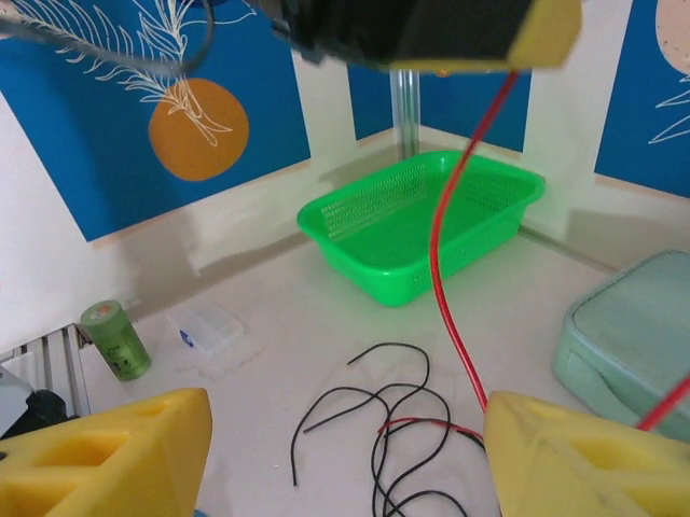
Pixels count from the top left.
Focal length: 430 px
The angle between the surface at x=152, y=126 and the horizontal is 90 deg.
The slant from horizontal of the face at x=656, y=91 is 90 deg.
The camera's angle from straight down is 55 deg.
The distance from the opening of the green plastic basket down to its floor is 9.3 cm.
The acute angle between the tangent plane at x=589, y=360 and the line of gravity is 1 deg.
